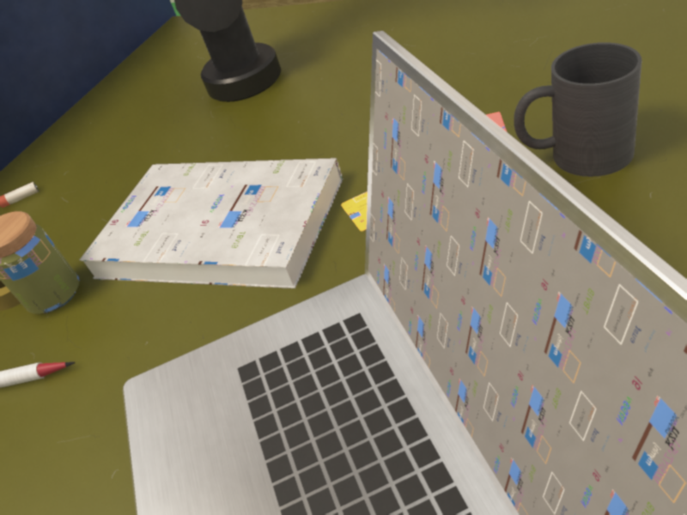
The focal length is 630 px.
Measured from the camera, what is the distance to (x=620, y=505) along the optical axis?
0.912 feet

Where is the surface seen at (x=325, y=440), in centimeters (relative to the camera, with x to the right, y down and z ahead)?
(-1.3, 13.0, 45.0)

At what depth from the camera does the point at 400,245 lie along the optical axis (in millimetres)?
466

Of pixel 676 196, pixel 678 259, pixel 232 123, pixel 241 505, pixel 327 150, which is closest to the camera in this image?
pixel 241 505

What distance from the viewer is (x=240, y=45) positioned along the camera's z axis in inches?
33.98

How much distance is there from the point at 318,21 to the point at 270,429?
2.487 ft

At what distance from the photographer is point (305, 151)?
2.475ft

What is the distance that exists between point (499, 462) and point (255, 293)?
0.291m

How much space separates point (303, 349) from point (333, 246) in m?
0.135

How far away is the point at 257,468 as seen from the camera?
0.448 m

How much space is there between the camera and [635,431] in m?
0.258

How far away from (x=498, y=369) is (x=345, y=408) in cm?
14.4

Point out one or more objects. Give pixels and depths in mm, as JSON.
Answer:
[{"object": "book", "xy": [218, 223], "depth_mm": 642}, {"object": "battery", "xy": [18, 194], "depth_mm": 829}, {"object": "mug", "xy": [589, 109], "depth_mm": 552}]

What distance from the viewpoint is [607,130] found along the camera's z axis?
1.848 ft

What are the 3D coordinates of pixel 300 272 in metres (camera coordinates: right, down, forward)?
(-0.041, 0.014, 0.601)

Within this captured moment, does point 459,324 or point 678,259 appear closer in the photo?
point 459,324

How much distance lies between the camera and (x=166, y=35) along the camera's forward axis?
114.8 cm
